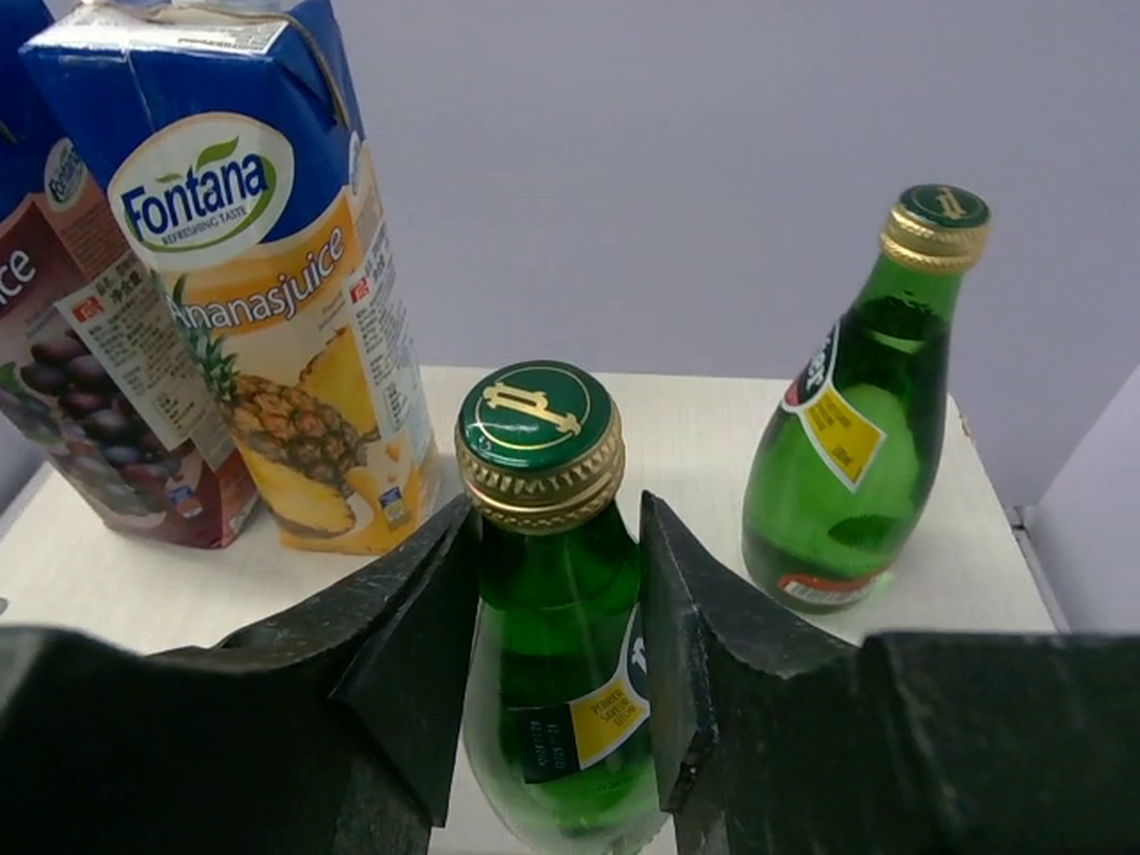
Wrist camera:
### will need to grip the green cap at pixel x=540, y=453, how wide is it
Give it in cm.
2.7cm

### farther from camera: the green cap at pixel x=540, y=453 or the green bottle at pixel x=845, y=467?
the green bottle

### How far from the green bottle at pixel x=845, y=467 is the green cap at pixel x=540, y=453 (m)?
0.164m

